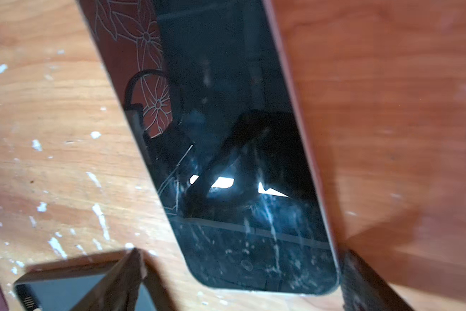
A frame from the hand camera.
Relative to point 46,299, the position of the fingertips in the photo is higher.
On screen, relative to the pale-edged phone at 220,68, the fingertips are lower.
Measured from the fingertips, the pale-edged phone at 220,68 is 7.1 centimeters away.
